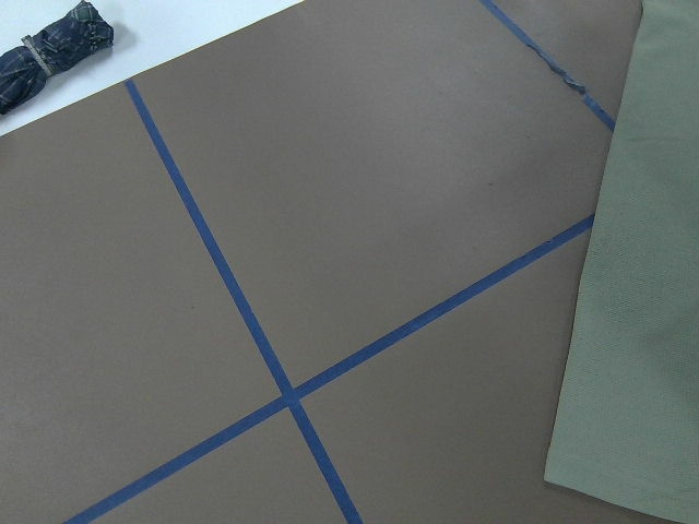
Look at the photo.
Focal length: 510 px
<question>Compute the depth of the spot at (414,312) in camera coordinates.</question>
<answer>0.439 m</answer>
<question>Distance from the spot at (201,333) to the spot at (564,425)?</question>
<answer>0.306 m</answer>
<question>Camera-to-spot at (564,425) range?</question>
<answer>0.395 m</answer>
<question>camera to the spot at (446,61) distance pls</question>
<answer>0.552 m</answer>
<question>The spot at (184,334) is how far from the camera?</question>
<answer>0.441 m</answer>
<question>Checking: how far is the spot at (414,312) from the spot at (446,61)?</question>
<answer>0.290 m</answer>
